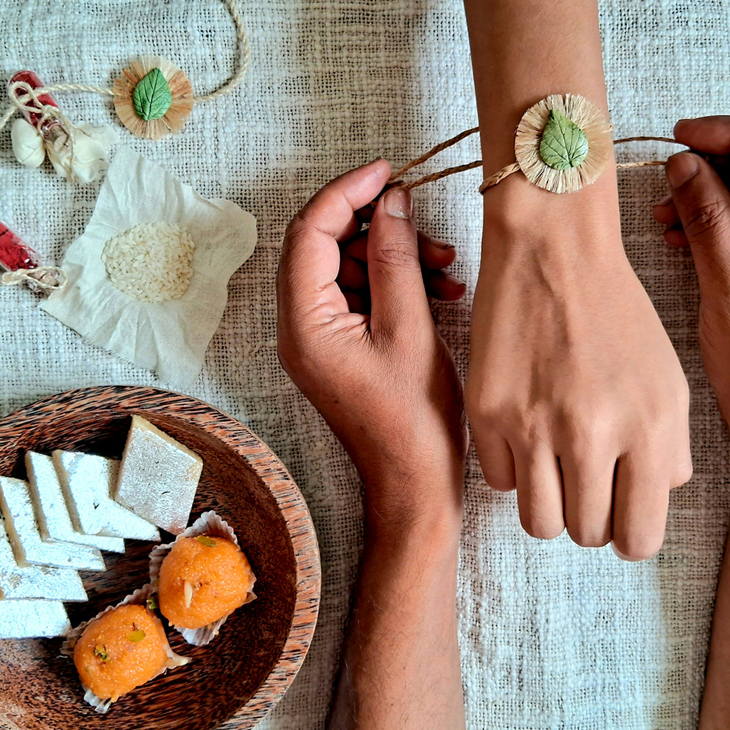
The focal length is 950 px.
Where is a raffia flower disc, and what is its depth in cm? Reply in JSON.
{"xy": [580, 153], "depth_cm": 33.8}
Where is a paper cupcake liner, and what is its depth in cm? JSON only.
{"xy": [160, 553], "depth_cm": 38.7}
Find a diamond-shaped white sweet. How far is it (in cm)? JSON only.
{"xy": [157, 476], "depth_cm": 37.3}
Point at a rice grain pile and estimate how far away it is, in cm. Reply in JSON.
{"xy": [151, 261], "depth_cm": 39.6}
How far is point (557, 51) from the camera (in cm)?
34.1
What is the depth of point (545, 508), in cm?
35.2
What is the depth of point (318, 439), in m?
0.402
